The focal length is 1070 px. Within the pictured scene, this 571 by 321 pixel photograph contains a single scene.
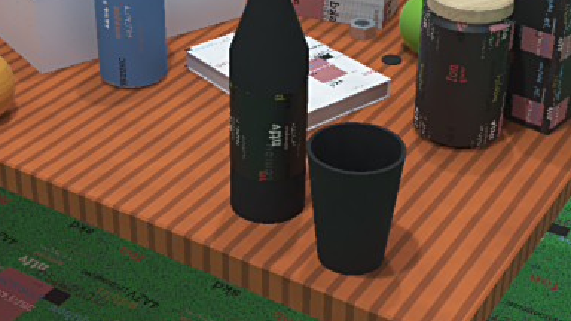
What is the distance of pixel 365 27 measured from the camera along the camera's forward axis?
3.670 ft

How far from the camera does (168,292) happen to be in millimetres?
1769

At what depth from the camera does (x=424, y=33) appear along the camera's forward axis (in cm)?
90.9

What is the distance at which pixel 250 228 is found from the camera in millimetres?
839

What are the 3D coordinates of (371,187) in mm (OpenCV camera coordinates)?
(59, 19, 740)

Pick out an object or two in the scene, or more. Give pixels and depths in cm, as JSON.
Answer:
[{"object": "bottle", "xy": [268, 88], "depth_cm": 77.9}, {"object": "jar", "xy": [464, 61], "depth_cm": 89.1}, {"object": "can", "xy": [130, 17], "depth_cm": 98.1}]

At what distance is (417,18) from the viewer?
1061 millimetres

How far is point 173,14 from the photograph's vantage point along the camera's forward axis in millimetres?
1110

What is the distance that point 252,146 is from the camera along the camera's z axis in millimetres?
808

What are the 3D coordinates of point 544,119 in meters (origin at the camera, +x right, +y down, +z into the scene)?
(0.230, -0.037, 0.958)

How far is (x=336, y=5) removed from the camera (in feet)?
3.77
